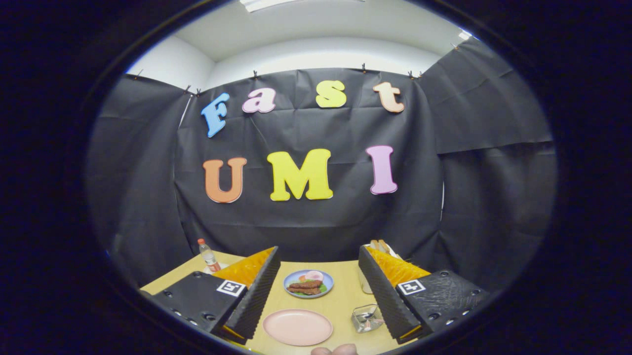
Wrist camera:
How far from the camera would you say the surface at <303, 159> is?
83.9 cm
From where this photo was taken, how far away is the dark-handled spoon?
I'd need a view that shows the dark-handled spoon, and this one doesn't.
